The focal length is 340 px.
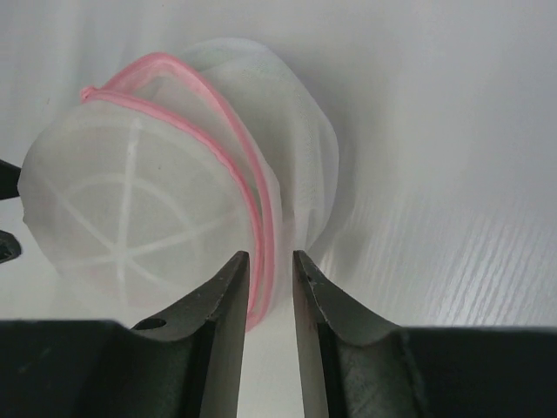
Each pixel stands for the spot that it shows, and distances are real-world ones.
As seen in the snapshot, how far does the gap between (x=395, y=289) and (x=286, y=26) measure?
0.191m

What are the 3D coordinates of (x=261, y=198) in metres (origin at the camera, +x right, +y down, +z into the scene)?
(-0.008, -0.007, 0.170)

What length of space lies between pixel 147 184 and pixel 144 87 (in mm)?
57

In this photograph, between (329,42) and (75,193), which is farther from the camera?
(329,42)

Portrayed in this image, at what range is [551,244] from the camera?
0.606 ft

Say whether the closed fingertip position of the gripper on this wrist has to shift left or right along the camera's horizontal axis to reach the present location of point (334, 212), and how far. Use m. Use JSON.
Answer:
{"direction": "right", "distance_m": 0.041}

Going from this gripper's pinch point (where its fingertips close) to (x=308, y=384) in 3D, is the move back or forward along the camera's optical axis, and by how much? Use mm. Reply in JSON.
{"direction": "back", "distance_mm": 60}

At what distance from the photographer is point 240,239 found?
0.176 meters

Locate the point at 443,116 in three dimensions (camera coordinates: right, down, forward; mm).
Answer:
(99, -57, 202)

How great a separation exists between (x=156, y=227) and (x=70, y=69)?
0.223 meters

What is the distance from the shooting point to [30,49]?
32.3 cm

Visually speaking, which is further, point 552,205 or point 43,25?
point 43,25

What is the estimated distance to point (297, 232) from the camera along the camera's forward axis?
0.187m

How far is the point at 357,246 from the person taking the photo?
0.221 m

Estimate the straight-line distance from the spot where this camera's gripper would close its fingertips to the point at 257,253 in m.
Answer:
0.028

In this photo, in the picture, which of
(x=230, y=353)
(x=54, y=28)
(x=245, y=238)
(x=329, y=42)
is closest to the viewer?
(x=230, y=353)

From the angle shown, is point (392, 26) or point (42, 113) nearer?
point (392, 26)

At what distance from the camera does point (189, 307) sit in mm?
85

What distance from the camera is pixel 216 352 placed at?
2.68 inches

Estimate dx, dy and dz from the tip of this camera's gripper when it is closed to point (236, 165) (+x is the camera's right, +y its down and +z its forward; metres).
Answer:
(-0.017, -0.043, 0.019)

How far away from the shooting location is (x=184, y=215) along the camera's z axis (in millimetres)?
175

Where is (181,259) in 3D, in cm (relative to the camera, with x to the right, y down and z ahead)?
(-5.2, 2.5, 18.3)

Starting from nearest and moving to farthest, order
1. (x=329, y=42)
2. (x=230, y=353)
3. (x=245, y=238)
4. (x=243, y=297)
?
(x=230, y=353), (x=243, y=297), (x=245, y=238), (x=329, y=42)

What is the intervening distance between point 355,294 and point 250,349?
0.292 feet

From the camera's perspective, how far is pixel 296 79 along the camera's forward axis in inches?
7.86

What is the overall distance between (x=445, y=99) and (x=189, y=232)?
0.167 metres

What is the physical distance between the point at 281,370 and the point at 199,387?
0.201 m
